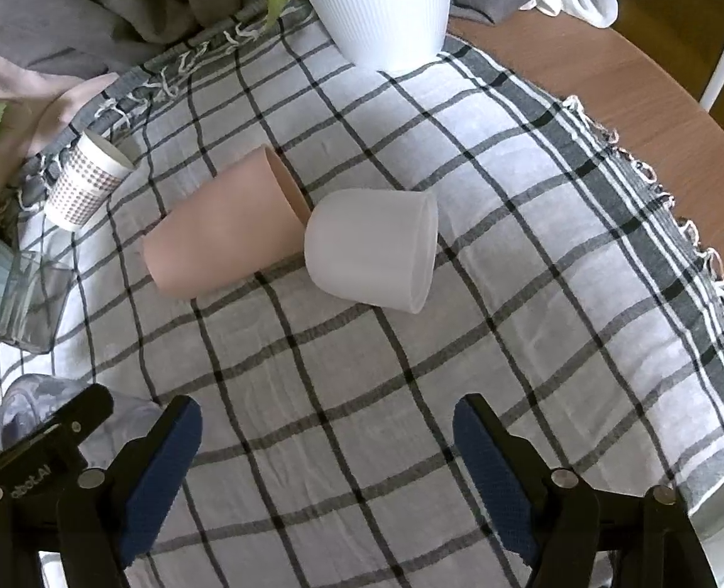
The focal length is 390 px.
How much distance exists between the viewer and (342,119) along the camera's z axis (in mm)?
309

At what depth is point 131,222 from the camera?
0.321m

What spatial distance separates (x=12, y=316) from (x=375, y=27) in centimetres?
42.8

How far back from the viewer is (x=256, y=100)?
0.342 m

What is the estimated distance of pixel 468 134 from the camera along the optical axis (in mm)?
279

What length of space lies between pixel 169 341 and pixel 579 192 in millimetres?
326

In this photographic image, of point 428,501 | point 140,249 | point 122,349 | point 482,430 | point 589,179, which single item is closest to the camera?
point 482,430

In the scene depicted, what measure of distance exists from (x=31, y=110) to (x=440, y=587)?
65.6 cm

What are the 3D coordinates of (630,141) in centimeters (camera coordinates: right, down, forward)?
(23.6, -13.0, 25.7)

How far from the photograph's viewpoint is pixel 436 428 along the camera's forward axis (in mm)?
215

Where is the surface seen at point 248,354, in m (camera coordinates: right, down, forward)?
(-0.076, 0.041, 0.253)

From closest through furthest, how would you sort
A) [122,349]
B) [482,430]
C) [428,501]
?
[482,430]
[428,501]
[122,349]

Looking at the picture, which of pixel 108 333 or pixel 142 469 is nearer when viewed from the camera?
pixel 142 469

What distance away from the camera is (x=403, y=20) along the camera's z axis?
0.865 ft

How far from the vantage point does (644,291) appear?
0.701ft

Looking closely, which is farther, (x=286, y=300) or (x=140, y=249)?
(x=140, y=249)

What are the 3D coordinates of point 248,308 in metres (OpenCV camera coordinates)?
(-0.079, 0.010, 0.264)

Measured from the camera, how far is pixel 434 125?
0.946 ft

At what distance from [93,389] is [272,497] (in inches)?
5.07

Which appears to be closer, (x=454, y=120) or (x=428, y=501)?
(x=428, y=501)

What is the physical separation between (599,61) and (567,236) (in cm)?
23.8

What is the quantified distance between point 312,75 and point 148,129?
0.197m

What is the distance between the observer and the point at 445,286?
24.4 cm
